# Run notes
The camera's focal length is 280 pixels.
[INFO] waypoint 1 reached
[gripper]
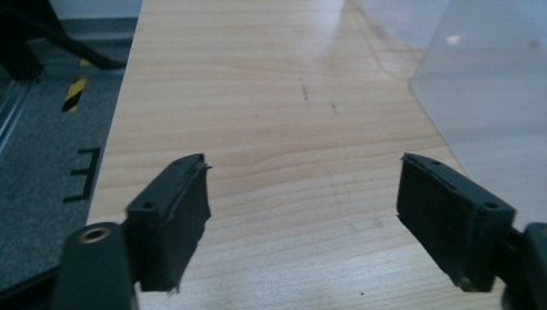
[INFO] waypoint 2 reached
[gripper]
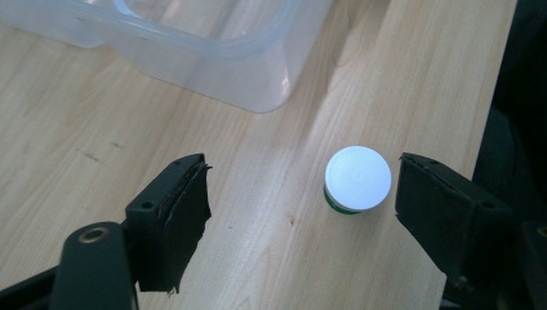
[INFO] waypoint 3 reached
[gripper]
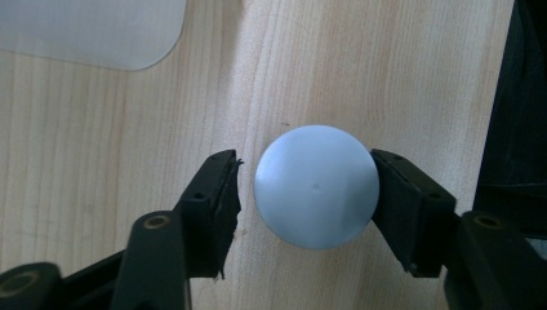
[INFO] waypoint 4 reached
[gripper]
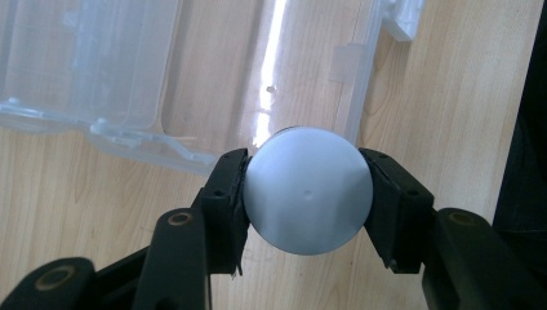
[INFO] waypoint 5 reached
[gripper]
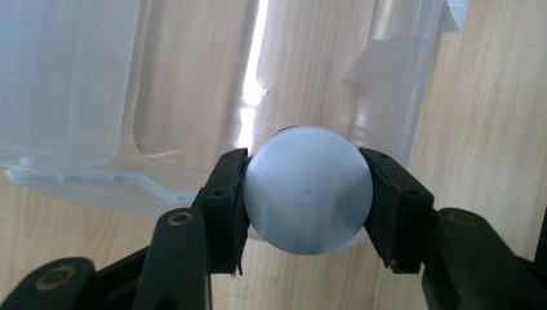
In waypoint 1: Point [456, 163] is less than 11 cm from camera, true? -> No.
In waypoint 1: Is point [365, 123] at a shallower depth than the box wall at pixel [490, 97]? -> No.
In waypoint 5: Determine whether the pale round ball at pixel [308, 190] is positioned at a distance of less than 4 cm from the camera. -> No.
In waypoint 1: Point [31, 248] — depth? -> 64.1 cm or so.
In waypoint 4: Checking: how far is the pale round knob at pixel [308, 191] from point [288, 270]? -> roughly 21.7 cm
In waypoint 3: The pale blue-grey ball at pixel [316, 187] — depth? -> It's about 8.9 cm away.
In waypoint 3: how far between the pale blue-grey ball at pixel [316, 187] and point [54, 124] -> Best guess: 14.5 cm.
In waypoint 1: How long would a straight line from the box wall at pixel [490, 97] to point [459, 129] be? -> About 3.1 cm, straight-line.
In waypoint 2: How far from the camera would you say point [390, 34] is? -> I'd say 25.0 cm.
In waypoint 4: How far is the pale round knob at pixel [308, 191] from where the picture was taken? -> 8.6 cm, roughly.
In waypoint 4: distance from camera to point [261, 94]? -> I'd say 27.3 cm.
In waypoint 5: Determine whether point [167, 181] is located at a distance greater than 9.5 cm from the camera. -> Yes.
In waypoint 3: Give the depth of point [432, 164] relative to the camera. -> 13.6 cm from the camera.
